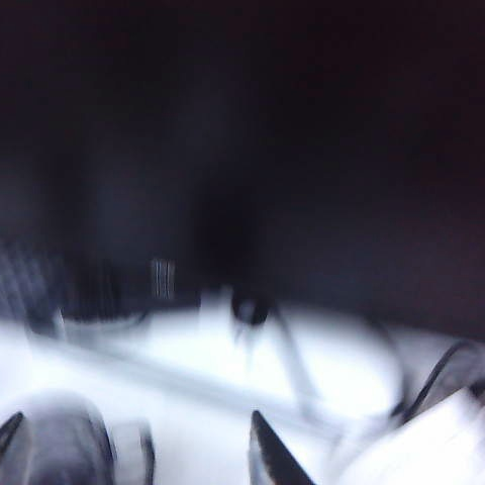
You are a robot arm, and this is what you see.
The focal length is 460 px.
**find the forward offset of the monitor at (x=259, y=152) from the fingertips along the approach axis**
24.2 cm.

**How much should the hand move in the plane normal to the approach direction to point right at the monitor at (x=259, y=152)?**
5.6 cm right, 3.2 cm down.

